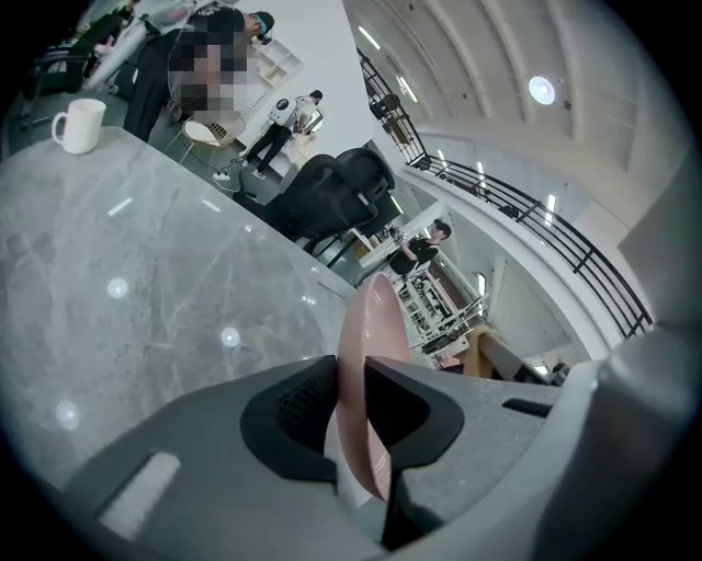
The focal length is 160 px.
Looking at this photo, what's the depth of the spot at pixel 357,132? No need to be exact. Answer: Roughly 252 centimeters
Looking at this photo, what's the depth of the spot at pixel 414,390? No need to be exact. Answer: Roughly 6 centimeters
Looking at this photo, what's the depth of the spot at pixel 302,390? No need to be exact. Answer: Roughly 7 centimeters
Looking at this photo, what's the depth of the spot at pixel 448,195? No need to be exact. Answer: Roughly 305 centimeters
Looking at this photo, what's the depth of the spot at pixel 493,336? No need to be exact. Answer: Roughly 17 centimeters
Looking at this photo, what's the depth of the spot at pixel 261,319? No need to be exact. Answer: Roughly 28 centimeters
